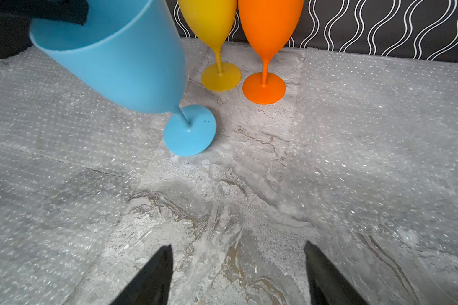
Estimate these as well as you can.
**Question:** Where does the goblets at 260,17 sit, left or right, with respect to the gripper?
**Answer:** right

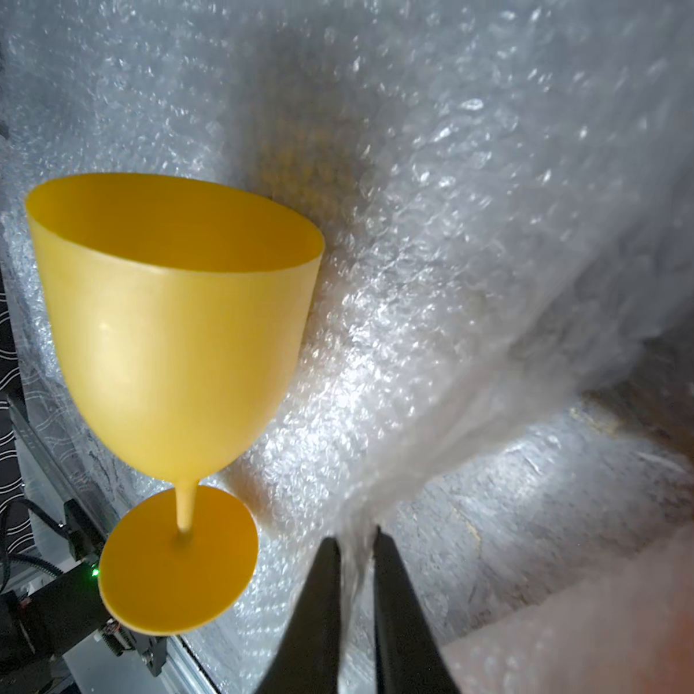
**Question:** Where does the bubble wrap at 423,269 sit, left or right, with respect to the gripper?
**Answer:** right

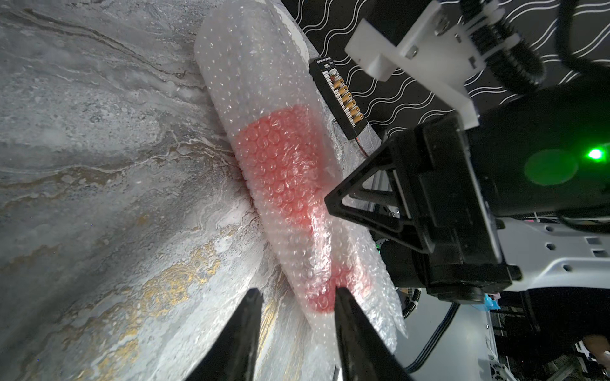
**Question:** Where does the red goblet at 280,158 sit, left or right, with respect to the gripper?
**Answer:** left

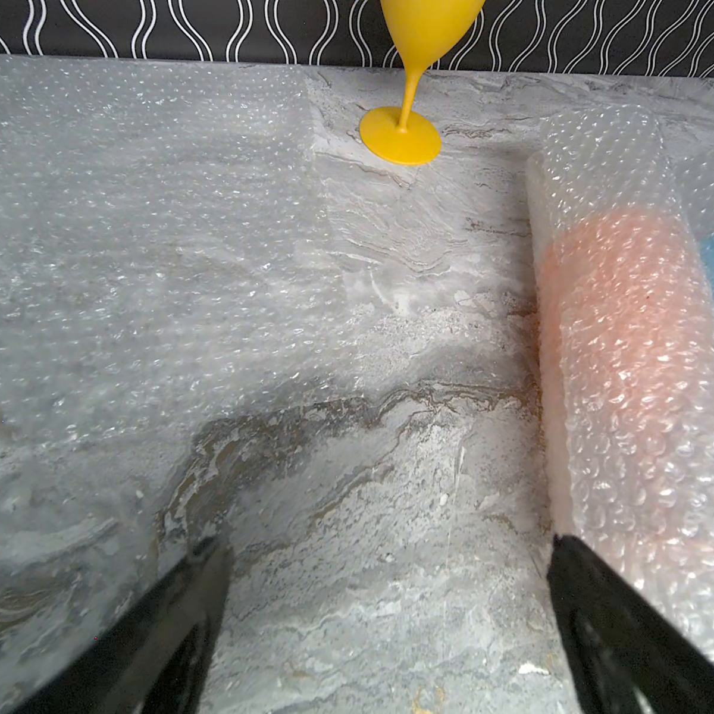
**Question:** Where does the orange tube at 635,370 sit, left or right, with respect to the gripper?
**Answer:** right

